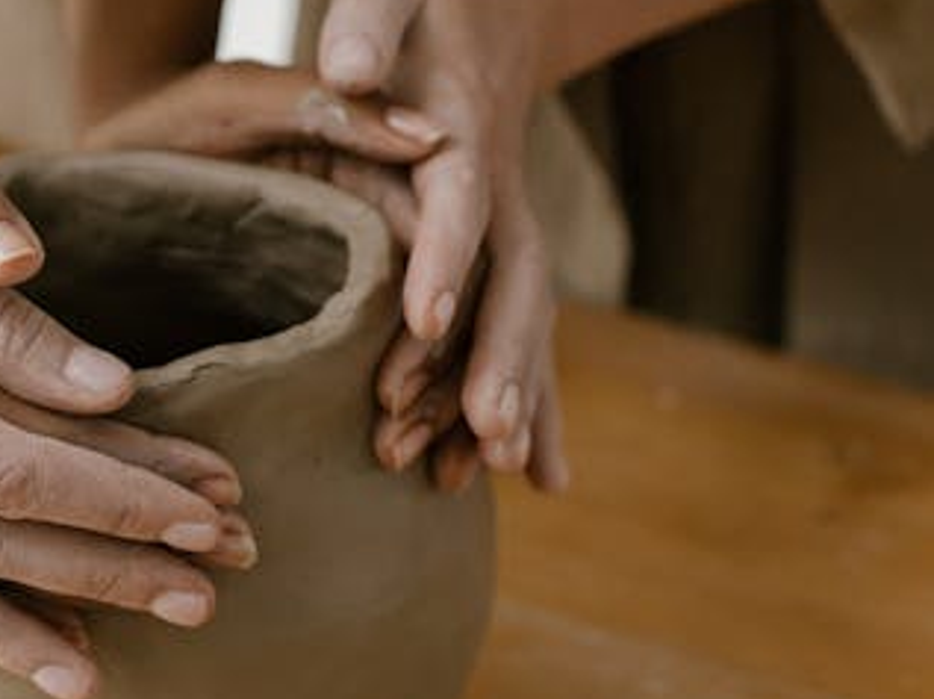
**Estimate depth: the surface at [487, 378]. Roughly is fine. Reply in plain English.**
It's 1.1 m away.

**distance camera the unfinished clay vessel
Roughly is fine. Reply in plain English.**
I'd say 1.1 m.

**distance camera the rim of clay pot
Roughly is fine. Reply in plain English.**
Depth: 1.1 m.

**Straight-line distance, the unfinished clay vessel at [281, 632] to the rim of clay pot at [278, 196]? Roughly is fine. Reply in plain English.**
Roughly 0.1 m.

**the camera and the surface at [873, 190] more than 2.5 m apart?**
No

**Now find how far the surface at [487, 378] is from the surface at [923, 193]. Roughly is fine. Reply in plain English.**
They're about 0.4 m apart.

